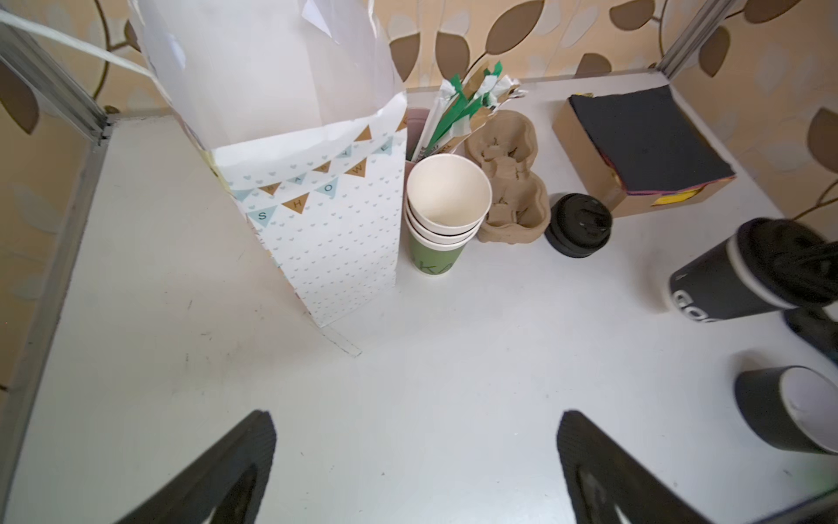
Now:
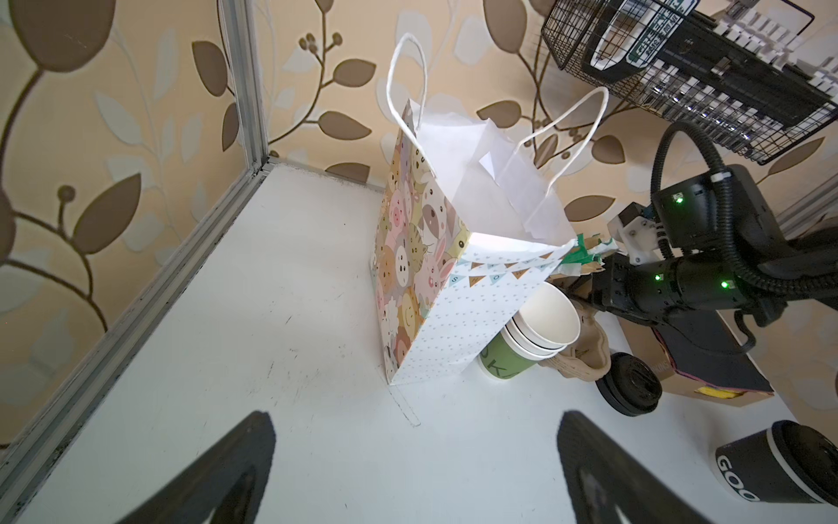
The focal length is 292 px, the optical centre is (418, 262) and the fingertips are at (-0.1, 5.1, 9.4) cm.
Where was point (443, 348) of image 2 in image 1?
[342, 279]
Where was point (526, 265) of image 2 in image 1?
[352, 158]
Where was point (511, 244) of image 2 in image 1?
[289, 143]
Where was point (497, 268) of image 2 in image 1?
[313, 178]
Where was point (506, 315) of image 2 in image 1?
[390, 218]
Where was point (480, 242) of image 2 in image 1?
[237, 159]
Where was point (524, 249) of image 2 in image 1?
[318, 142]
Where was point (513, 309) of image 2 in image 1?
[394, 209]
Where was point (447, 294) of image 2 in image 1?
[276, 234]
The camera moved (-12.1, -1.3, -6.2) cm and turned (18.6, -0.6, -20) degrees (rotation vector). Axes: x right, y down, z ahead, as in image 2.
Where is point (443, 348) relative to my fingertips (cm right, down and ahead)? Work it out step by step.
Match in image 1: (342, 279)
Lens distortion: small
With the camera's turn undone = (342, 279) rotated by (-18.6, 0.6, 20) degrees = (322, 348)
Shift in x = 322 - 443 = -121 px
Pixels from centre = 322 - 418 = -96 px
Depth = (focal length · move right - pixels from centre · move ahead) / shift = (292 · (-12.1) - (-96) · (-6.2)) / (-121) = (-3533.2 - 595.2) / (-121) = -4128.4 / (-121) = 34.1 cm
Right of the camera ≈ 2.9 cm
Down from the camera ≈ 9.4 cm
Offset = (right, down, depth) - fingertips = (2.9, 9.4, 34.1) - (-0.1, 5.1, 9.4) = (3.0, 4.3, 24.7) cm
Between the fingers? no
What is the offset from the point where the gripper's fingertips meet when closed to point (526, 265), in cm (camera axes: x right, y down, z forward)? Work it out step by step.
Match in image 1: (352, 158)
Lens distortion: small
With the camera's turn undone = (352, 158) rotated by (-18.6, 0.6, 20) degrees = (381, 241)
Shift in x = 381 - 526 = -145 px
Pixels from centre = 381 - 418 = -37 px
Depth = (focal length · move right - pixels from centre · move ahead) / shift = (292 · (-12.1) - (-37) · (-6.2)) / (-145) = (-3533.2 - 229.4) / (-145) = -3762.6 / (-145) = 25.9 cm
Right of the camera = (x - centre x) · depth / focal length = (526 - 418) · 25.9 / 292 = 9.6 cm
Down from the camera = (y - centre y) · depth / focal length = (265 - 262) · 25.9 / 292 = 0.3 cm
Offset = (right, down, depth) - fingertips = (9.6, 0.3, 25.9) - (-0.1, 5.1, 9.4) = (9.7, -4.8, 16.5) cm
Between the fingers? no
